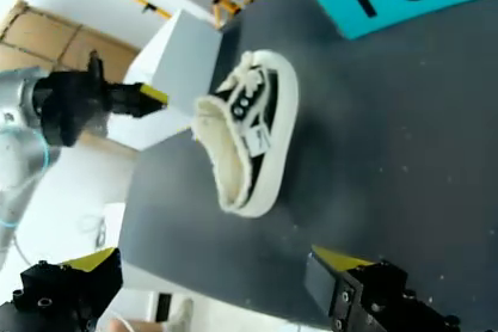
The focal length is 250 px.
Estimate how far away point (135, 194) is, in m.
0.750
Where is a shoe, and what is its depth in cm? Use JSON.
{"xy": [179, 325], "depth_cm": 141.9}
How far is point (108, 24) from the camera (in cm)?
167.0
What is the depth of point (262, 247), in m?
0.313
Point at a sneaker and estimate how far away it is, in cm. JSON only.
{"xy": [243, 124], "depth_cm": 31.0}
